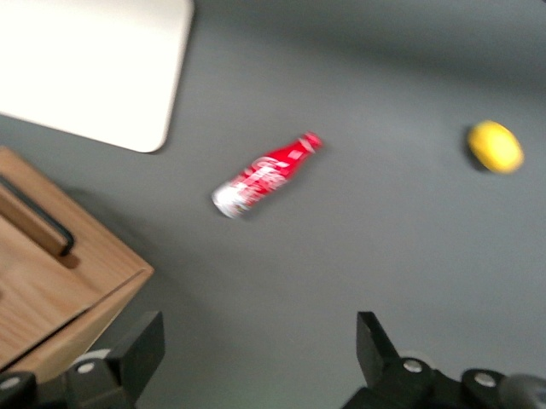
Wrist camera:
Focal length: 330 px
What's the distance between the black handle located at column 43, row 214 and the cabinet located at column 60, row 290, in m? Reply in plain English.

In the real scene, the black handle located at column 43, row 214 and the cabinet located at column 60, row 290 are separated by 0.130 meters, point to point.

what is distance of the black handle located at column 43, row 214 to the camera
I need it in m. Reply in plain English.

Looking through the camera, the black handle located at column 43, row 214 is about 0.474 meters away.

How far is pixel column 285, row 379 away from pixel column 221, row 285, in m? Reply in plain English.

The real-world distance between pixel column 285, row 379 and pixel column 221, row 285 is approximately 0.228 meters.

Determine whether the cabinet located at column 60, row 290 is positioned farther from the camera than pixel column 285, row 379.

no

